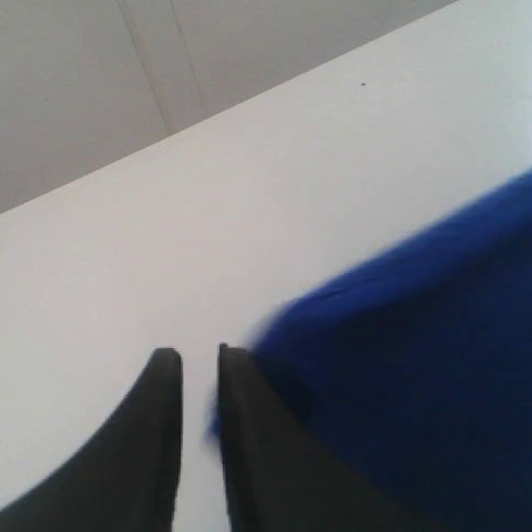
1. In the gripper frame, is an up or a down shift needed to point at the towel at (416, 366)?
Down
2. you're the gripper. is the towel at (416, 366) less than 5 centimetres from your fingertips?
No
